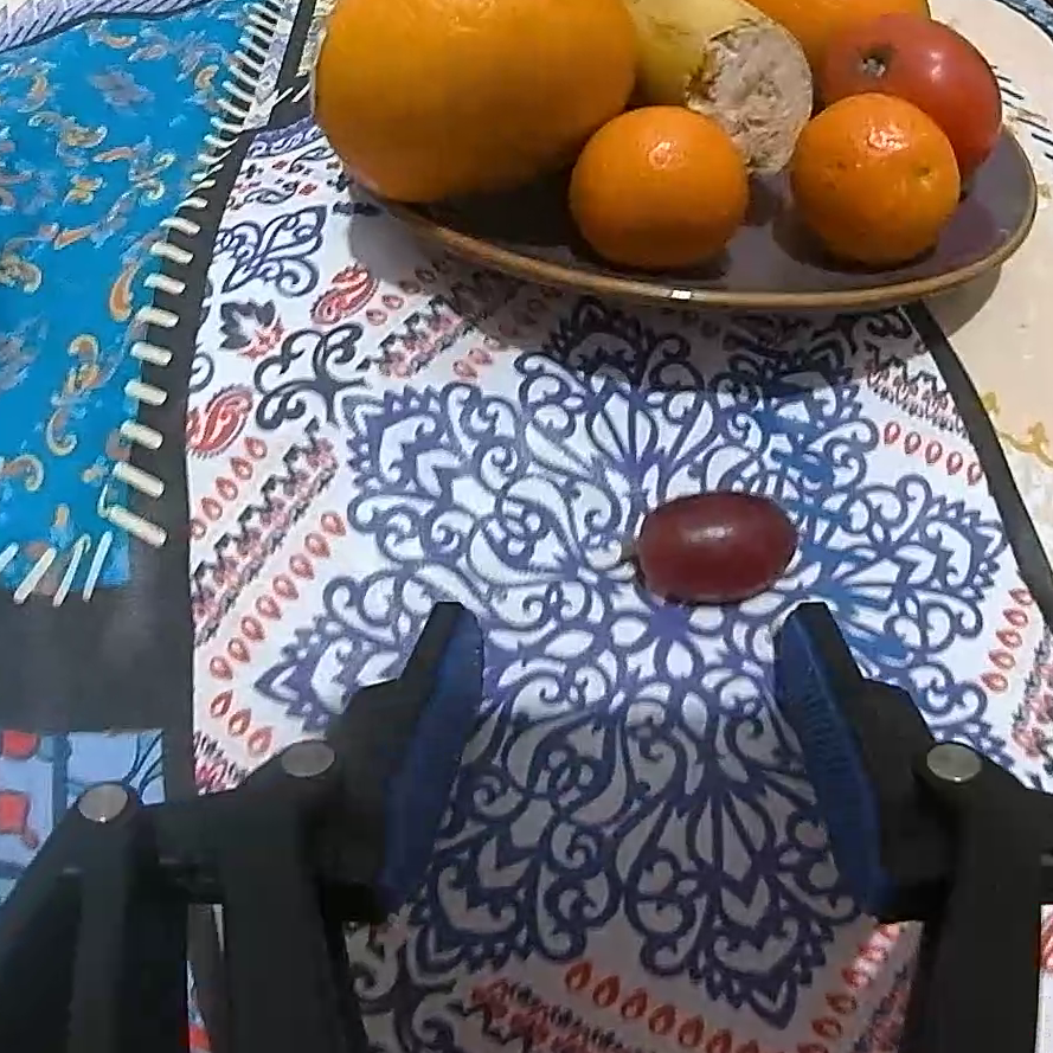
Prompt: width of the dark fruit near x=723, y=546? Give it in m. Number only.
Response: 0.019

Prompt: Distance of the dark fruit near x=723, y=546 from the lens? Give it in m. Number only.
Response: 0.122

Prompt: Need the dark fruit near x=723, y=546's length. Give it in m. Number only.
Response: 0.028

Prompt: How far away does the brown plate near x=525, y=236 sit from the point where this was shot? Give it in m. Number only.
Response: 0.140

